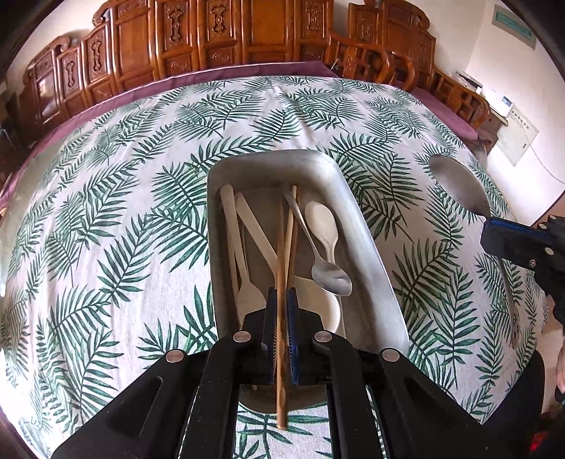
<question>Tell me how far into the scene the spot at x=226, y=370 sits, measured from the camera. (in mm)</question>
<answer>Roughly 61mm from the viewpoint.</answer>
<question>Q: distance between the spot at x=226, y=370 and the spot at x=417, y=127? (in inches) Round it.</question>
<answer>It comes to 22in.</answer>
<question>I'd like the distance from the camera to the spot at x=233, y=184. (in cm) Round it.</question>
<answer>Roughly 22cm.</answer>
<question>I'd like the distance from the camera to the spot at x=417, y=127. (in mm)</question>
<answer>It's about 383mm away.</answer>
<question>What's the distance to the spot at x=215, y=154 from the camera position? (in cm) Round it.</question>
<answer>It's about 27cm away.</answer>
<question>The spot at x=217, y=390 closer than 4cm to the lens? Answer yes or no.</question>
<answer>no</answer>
